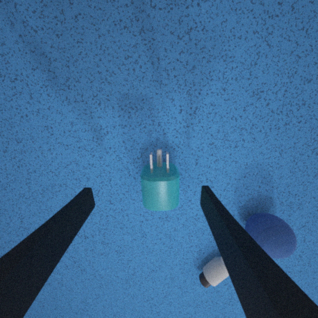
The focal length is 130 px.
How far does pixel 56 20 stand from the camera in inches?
3.75

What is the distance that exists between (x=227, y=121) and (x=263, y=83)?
0.038 meters

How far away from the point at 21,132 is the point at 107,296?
249mm

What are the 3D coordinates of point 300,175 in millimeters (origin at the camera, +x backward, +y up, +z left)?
(-135, -17, -142)

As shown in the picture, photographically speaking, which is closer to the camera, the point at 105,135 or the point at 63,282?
the point at 105,135

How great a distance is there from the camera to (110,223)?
6.13 inches

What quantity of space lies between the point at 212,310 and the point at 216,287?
59mm

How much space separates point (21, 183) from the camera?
139 mm

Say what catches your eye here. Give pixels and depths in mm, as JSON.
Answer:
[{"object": "ball", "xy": [272, 234], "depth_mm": 119}, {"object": "plug", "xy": [160, 184], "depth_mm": 98}]

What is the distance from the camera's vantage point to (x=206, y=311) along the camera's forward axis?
0.704 feet

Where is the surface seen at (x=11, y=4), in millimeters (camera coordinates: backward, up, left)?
(-93, 106, 102)

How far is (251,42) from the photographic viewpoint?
0.326 feet

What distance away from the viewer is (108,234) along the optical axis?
16.1 centimetres

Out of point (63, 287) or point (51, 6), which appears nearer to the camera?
point (51, 6)

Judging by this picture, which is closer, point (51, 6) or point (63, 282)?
point (51, 6)

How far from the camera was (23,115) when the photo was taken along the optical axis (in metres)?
0.117

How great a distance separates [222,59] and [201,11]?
0.112ft

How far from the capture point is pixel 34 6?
0.305ft
